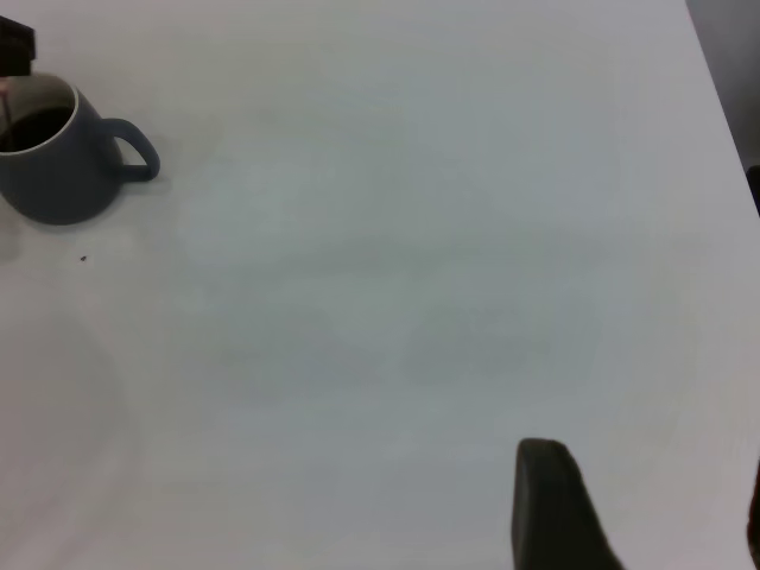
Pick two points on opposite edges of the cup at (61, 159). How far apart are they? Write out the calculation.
Physical size: about 10.2 cm
Opposite edges: (26, 215), (94, 109)
Size in pixels = sqrt((94 - 26)^2 + (215 - 109)^2) = 126 px
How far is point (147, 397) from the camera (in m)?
0.502
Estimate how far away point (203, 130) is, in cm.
62.4
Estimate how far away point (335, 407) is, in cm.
49.4
